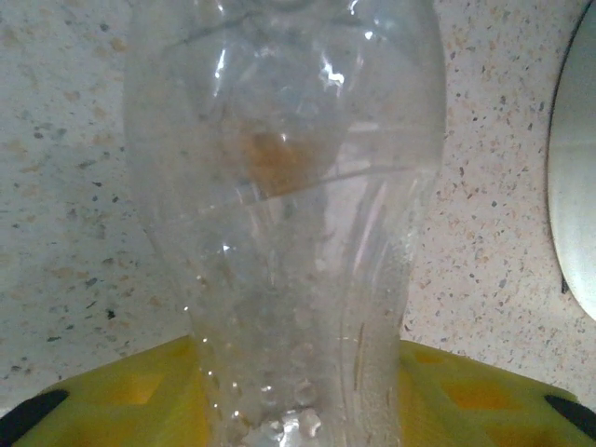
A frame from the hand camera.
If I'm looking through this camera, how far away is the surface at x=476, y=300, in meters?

0.162 m.

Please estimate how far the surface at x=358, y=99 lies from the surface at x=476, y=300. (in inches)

4.1 in.

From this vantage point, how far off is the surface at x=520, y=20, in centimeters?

15.3 cm.

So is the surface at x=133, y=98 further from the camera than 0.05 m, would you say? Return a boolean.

True

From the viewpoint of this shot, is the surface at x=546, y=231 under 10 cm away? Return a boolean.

False

